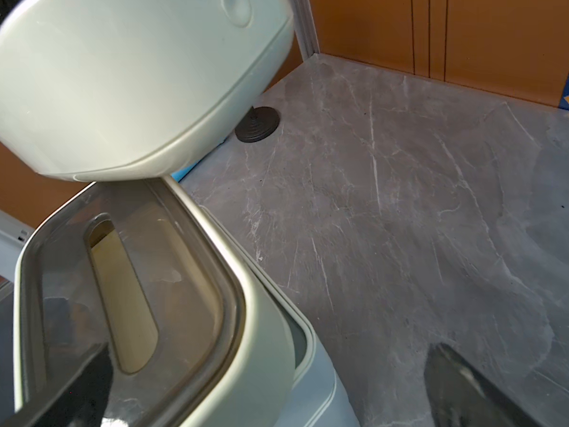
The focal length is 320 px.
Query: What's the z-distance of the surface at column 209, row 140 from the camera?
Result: I'd say 12cm.
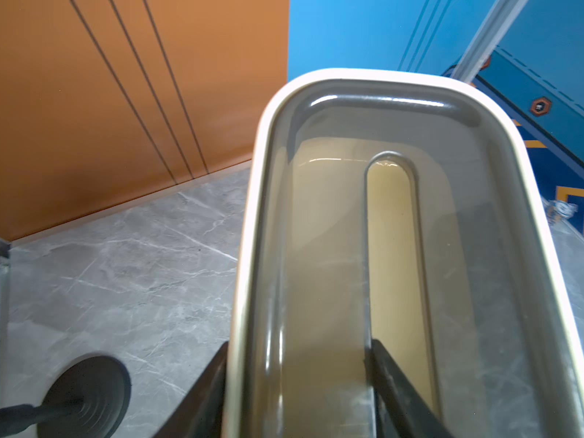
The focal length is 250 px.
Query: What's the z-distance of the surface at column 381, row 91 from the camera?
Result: I'd say 11cm.
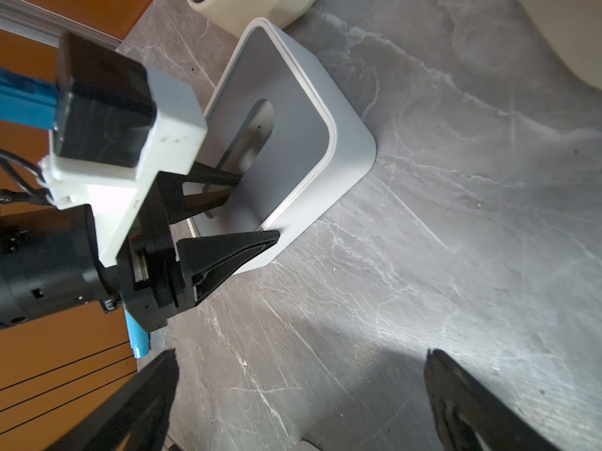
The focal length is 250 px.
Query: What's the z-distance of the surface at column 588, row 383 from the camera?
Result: I'd say 13cm.
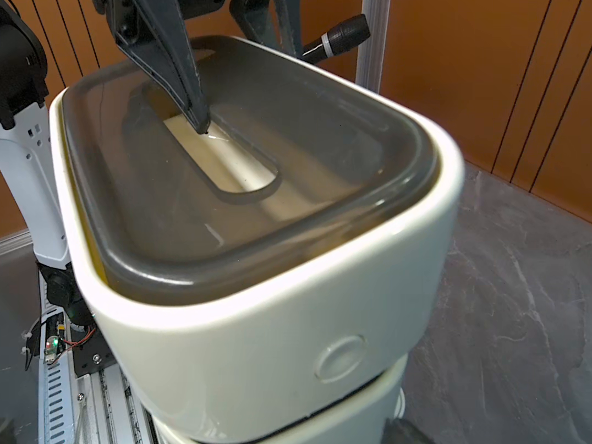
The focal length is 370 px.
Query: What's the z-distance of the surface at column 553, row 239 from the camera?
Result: I'd say 68cm.
